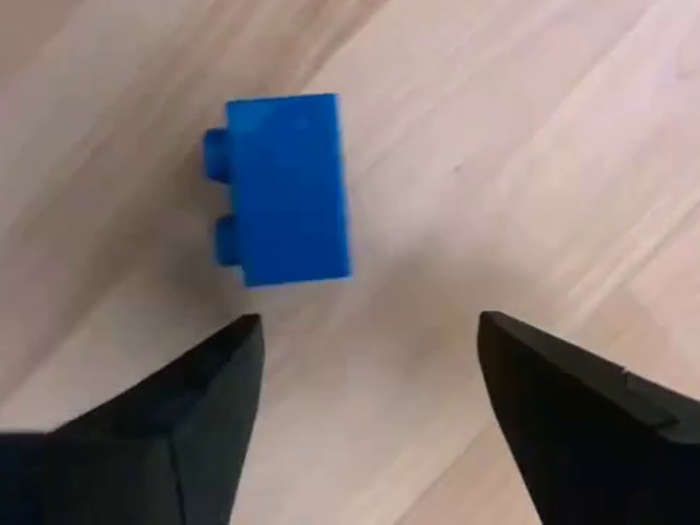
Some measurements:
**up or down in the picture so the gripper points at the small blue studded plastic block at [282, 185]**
Judging by the wrist camera, the tool tip reaches alignment with the small blue studded plastic block at [282, 185] by moving up.

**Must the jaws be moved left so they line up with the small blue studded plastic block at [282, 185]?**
yes

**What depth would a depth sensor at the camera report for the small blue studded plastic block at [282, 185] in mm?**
The small blue studded plastic block at [282, 185] is at a depth of 80 millimeters.

